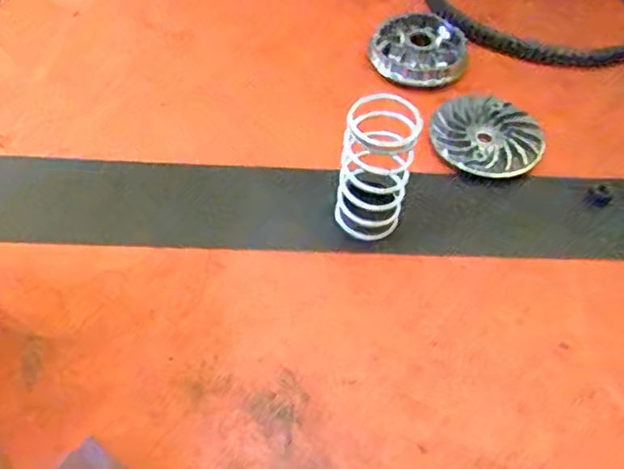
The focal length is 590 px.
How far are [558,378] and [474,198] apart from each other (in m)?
0.199

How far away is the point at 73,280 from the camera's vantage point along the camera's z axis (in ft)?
1.632

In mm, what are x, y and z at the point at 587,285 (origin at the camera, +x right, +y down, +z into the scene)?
(241, 45, 512)

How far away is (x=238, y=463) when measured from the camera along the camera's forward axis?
42.0 centimetres

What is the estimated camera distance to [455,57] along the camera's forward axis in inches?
26.40

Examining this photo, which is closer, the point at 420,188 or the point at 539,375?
the point at 539,375

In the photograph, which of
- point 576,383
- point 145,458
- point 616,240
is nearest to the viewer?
point 145,458

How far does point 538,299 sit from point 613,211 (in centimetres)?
13.6

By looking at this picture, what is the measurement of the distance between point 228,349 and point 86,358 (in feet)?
0.366

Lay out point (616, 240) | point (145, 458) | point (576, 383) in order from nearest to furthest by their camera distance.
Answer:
point (145, 458) → point (576, 383) → point (616, 240)

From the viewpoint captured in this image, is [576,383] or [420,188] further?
[420,188]

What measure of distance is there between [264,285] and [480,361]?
0.188 metres

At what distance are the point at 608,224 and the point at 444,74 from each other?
23.2cm

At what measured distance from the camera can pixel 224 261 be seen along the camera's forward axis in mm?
511

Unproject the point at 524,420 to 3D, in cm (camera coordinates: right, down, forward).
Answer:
(16.3, 14.2, 44.8)

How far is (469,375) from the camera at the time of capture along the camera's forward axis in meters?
0.466

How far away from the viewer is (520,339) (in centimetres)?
48.7

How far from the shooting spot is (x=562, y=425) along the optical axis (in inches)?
17.66

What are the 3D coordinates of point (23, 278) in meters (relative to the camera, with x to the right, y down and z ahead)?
(-0.242, 0.037, 0.492)

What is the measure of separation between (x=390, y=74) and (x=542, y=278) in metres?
0.286

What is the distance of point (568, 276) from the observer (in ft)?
1.696

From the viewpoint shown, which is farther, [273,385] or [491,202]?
[491,202]

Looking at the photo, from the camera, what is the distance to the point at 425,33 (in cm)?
68.8
